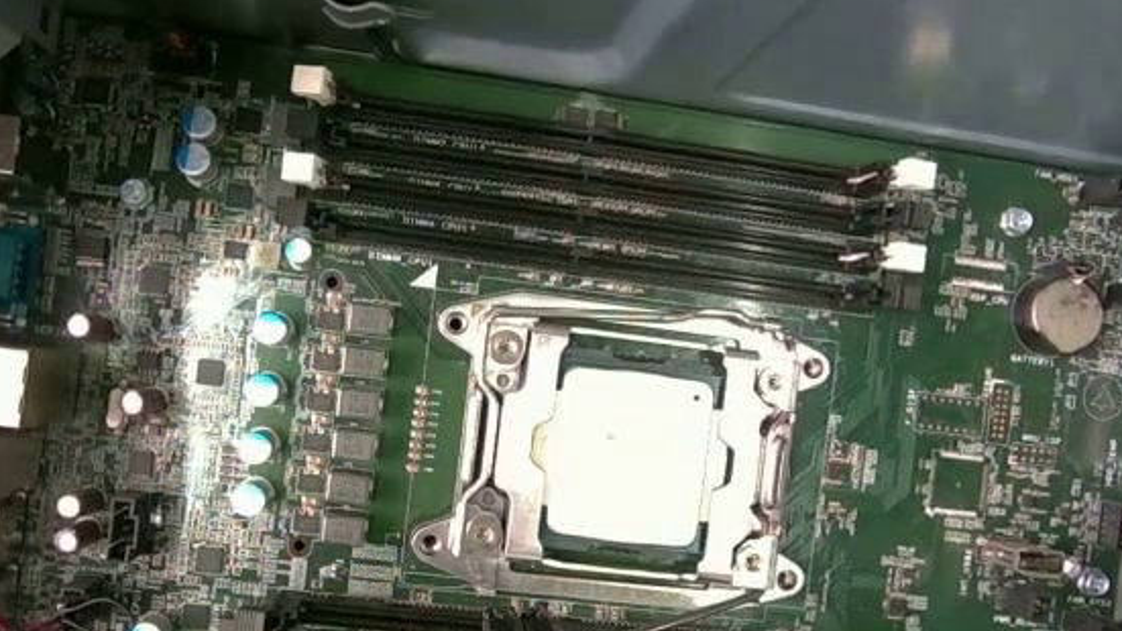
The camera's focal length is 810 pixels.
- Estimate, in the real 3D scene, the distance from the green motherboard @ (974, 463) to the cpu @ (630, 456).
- 9.9 cm.
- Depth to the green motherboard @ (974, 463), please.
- 21.9 cm.
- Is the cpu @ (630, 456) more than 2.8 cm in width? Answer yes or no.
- Yes.
